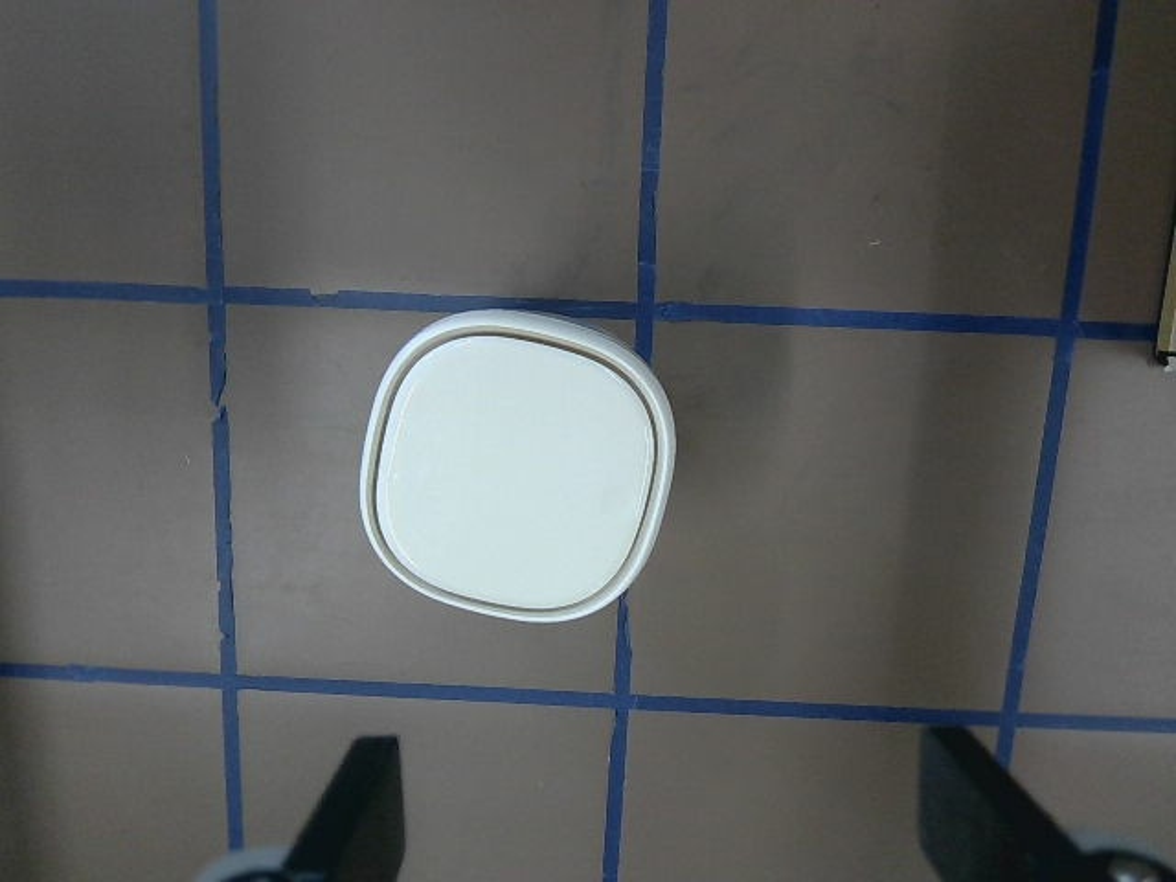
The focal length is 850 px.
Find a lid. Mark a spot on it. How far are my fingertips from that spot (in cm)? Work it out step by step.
Where the fingertips would meet: at (656, 754), depth ≈ 16.0 cm
Lid: at (520, 445), depth ≈ 35.5 cm
Ahead = object depth - fingertip depth = 35.5 - 16.0 = 19.5 cm
Right of the fingertips ≈ -4.4 cm
Down from the fingertips ≈ -5.6 cm
Distance = sqrt(ahead^2 + right^2 + down^2) = sqrt(19.5^2 + (-4.4)^2 + (-5.6)^2) = 20.8 cm
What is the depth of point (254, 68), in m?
0.456
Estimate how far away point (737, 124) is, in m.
0.461
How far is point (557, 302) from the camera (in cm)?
48.1
